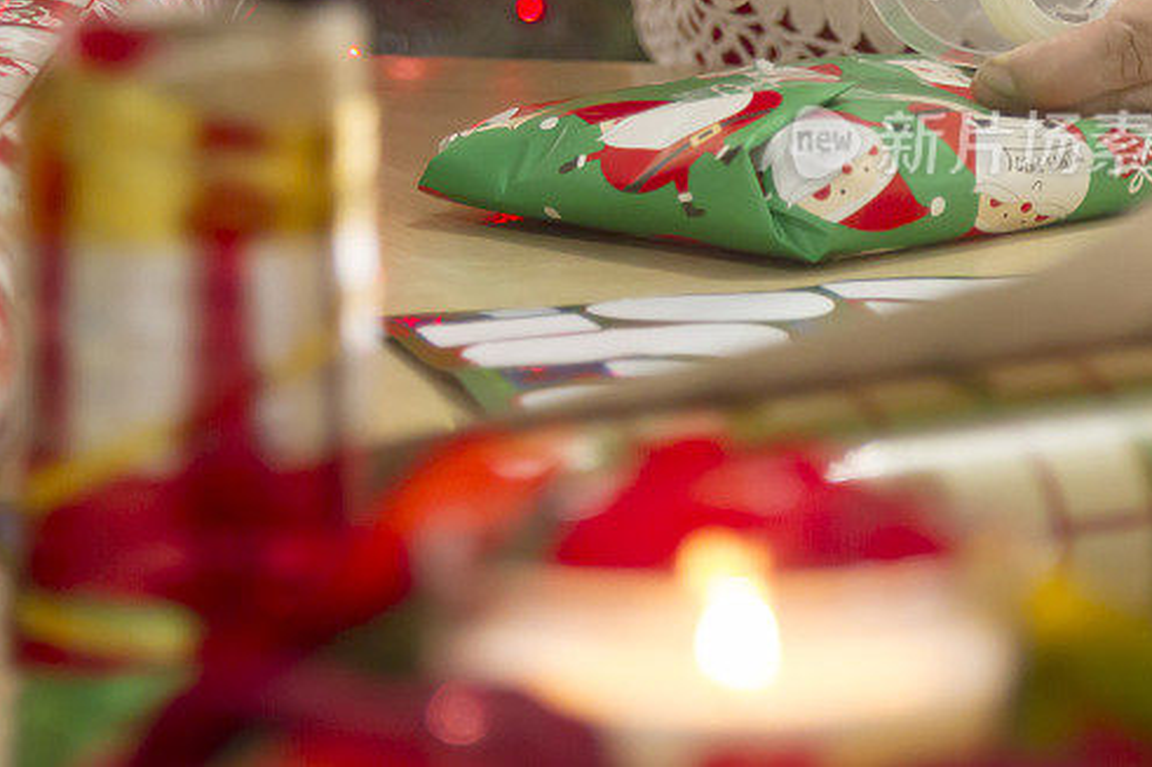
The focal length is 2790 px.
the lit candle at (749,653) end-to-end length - 78 mm
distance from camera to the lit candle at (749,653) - 385 mm
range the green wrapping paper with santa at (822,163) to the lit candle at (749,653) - 369 mm
